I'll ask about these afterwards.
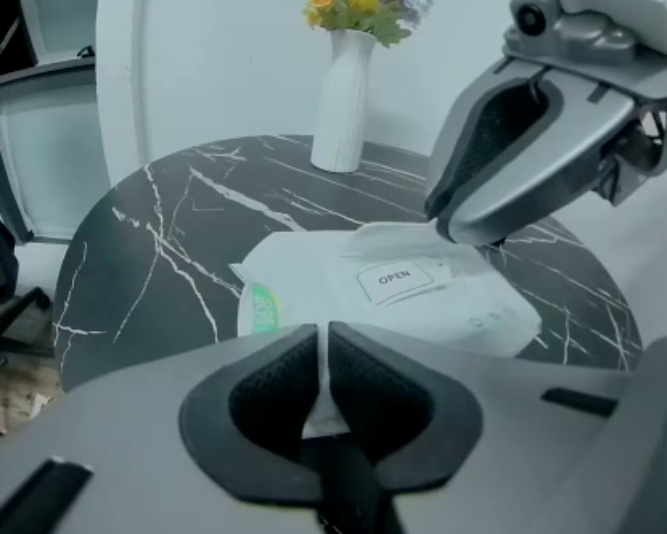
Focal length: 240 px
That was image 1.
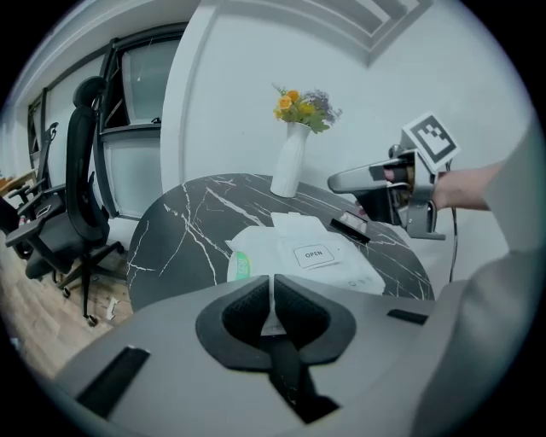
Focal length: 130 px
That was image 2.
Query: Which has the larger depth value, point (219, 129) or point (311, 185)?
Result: point (311, 185)
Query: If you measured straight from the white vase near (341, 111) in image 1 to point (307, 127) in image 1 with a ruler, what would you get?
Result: roughly 330 millimetres
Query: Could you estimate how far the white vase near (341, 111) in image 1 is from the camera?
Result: roughly 341 millimetres
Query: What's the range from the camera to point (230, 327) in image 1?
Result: roughly 155 millimetres
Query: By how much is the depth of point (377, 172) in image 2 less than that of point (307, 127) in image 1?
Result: 490 millimetres
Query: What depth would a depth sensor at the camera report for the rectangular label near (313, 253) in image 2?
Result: roughly 136 millimetres
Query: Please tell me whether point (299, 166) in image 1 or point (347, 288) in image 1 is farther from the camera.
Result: point (299, 166) in image 1
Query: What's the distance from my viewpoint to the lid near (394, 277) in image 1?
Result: roughly 140 millimetres
